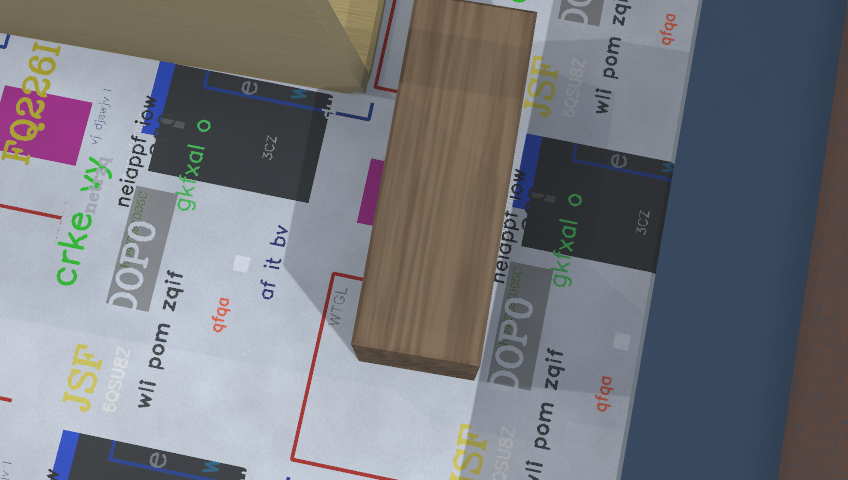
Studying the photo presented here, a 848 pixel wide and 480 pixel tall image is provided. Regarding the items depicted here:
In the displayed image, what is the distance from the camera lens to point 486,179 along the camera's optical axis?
0.45 meters

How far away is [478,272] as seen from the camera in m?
0.45

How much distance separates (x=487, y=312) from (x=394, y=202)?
5.2 cm

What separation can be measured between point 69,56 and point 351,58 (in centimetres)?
14.8

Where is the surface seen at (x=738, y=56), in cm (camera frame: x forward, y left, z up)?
(125.9, -31.5, 18.4)

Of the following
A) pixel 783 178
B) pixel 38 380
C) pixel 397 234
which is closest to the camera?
pixel 397 234

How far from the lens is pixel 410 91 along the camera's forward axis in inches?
18.14

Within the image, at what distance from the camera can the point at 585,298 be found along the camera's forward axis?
503mm

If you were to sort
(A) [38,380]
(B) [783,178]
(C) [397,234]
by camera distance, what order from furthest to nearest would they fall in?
1. (B) [783,178]
2. (A) [38,380]
3. (C) [397,234]

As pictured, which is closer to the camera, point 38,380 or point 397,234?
point 397,234

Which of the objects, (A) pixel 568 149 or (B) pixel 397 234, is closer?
(B) pixel 397 234

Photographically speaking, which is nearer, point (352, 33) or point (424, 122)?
point (424, 122)

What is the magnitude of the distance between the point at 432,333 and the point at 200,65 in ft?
0.53

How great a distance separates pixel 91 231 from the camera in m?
0.51

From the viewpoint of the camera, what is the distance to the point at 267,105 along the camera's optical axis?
52.0 centimetres

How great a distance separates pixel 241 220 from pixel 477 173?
0.11m

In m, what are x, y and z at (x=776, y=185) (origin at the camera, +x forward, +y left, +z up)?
(1.232, -0.346, 0.053)

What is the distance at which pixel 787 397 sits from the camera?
1.19 metres

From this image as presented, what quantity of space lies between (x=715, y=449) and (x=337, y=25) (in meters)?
0.89

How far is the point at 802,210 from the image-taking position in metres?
1.23

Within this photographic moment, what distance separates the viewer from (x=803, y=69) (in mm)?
1257

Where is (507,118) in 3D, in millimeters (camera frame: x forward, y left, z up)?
(459, -30, 44)

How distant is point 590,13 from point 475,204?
123 millimetres
